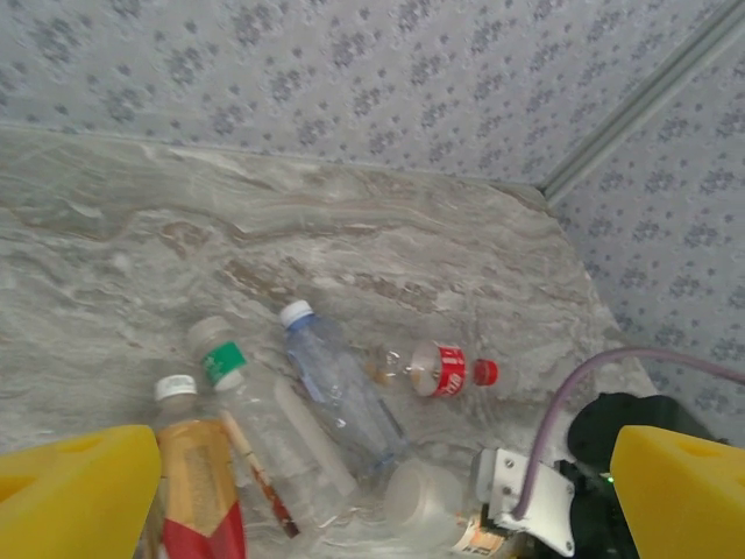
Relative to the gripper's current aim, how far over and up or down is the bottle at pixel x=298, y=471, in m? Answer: left 0.07 meters; down 0.23 meters
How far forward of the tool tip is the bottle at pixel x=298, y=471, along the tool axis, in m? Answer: roughly 0.20 meters
